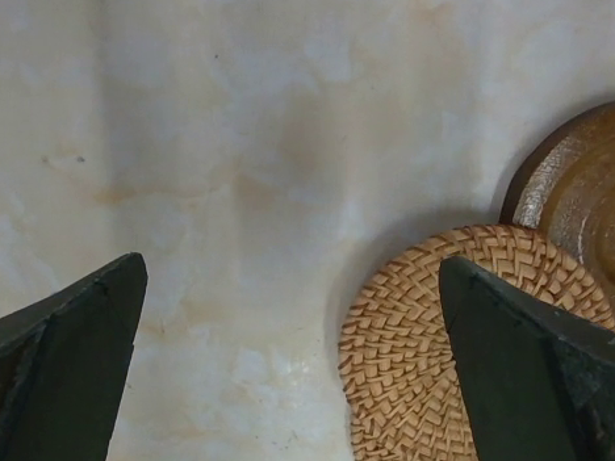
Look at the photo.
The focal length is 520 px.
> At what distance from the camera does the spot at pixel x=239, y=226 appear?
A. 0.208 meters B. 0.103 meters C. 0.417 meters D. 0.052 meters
A
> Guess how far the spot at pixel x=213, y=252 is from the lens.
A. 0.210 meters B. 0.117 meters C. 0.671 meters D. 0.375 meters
A
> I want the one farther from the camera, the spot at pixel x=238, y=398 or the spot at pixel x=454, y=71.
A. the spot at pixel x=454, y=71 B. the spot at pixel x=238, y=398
B
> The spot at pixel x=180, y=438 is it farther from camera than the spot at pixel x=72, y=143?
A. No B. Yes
B
